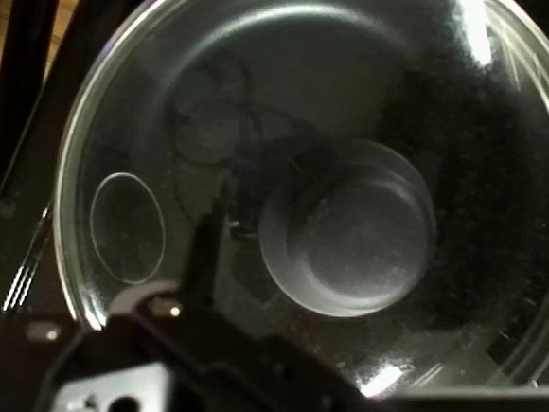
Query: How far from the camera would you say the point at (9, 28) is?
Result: That's 15.2 inches.
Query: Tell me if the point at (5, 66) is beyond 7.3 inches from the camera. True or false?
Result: true
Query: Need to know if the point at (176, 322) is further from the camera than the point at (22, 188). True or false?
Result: false
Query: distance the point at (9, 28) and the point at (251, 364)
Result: The distance is about 13.6 inches.
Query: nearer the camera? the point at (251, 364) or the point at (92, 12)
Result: The point at (251, 364) is nearer the lens.
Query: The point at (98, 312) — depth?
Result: The point at (98, 312) sits about 8.7 inches away.
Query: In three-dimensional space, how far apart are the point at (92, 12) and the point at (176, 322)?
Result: I'd say 9.5 inches.
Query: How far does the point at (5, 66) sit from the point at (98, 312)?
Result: It's about 8.6 inches.
